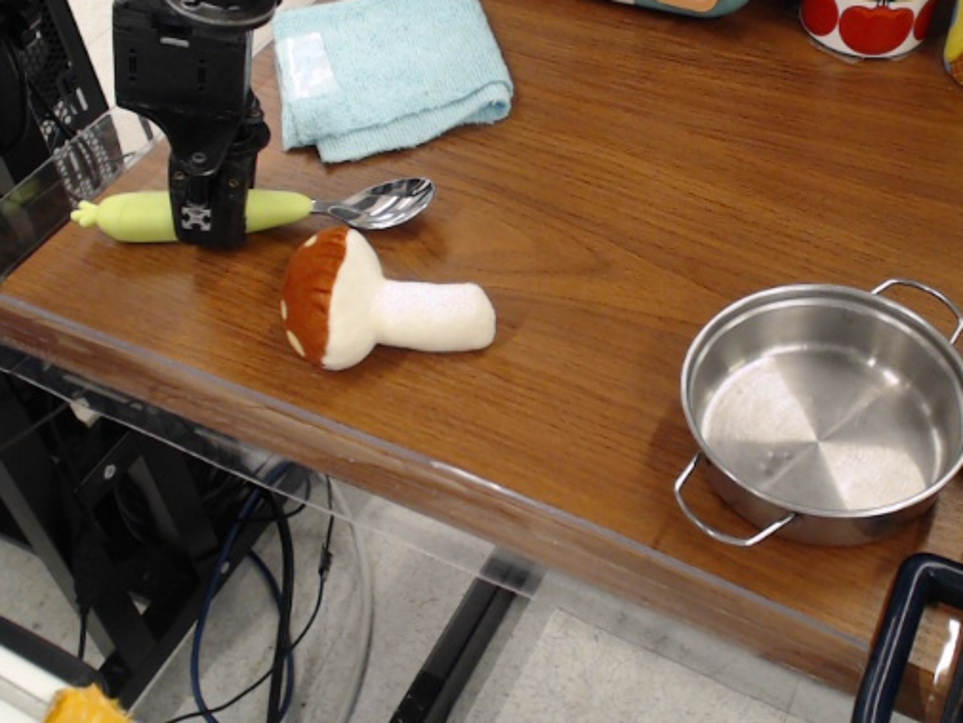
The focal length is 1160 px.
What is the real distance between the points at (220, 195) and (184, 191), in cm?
1.3
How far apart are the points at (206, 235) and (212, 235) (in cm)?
0.2
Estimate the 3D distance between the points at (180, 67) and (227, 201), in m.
0.055
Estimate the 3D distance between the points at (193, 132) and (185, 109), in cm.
1.5
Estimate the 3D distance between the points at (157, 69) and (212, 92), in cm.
2.1
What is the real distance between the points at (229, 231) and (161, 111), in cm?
5.6
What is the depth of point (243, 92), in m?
0.443
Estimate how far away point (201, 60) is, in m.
0.431
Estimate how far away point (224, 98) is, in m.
0.442
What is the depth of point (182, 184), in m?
0.448
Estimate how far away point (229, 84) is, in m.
0.439
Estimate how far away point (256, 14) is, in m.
0.423
